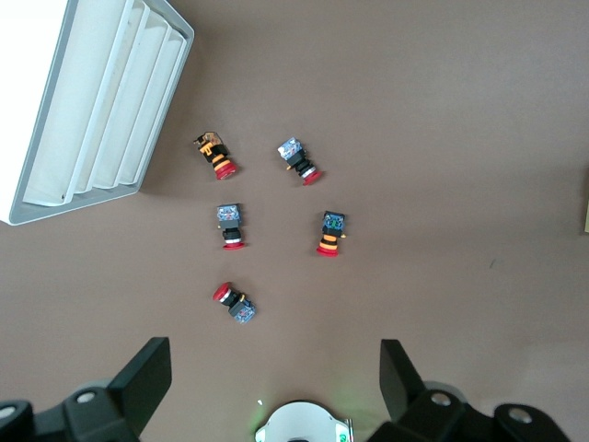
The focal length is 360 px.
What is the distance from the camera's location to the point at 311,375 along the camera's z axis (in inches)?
27.72

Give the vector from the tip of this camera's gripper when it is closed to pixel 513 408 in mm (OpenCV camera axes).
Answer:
(71, -11, -65)

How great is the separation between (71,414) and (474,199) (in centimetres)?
65.2

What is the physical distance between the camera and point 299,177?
0.621 metres

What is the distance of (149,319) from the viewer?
68.4 cm

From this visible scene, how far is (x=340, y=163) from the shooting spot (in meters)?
0.614

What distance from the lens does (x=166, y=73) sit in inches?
21.73

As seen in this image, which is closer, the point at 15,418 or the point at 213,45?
the point at 15,418

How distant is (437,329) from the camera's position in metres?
0.679

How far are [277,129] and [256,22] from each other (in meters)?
0.170

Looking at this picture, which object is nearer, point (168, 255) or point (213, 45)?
point (213, 45)

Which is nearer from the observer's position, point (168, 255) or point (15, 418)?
point (15, 418)

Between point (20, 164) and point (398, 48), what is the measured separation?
0.540m

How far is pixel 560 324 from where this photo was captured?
673 millimetres

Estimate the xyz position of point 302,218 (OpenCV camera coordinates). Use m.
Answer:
(0.009, -0.011, 0.636)

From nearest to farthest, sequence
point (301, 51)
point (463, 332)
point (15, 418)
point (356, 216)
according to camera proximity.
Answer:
point (15, 418)
point (301, 51)
point (356, 216)
point (463, 332)

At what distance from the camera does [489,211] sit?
24.75 inches

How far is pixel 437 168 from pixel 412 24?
0.235 m

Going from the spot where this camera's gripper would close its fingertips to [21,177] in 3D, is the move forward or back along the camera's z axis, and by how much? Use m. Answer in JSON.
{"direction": "forward", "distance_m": 0.182}

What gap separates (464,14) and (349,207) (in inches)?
14.05

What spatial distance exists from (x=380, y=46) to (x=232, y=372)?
0.652m

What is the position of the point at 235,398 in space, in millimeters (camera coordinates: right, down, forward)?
(-126, 351, 719)

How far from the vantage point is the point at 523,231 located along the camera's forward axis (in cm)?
63.6

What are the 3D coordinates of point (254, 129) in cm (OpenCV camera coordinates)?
(-7.3, -16.2, 60.4)

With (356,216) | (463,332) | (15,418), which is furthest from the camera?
(463,332)

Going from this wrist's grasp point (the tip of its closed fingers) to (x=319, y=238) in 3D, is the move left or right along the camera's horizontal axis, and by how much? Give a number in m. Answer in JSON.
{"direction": "right", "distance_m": 0.051}

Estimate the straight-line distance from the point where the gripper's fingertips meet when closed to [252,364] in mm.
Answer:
583
